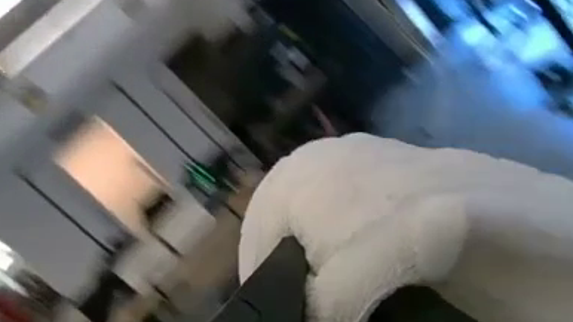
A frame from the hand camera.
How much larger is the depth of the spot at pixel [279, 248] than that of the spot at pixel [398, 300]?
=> About 24 mm.
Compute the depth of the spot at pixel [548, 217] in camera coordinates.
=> About 94 mm.
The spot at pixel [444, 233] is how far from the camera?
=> About 90 mm.
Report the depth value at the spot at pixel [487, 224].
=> About 91 mm.
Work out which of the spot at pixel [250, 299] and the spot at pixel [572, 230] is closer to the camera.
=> The spot at pixel [250, 299].
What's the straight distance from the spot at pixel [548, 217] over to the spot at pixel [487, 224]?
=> About 13 mm.
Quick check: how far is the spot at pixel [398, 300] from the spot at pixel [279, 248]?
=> About 31 mm.
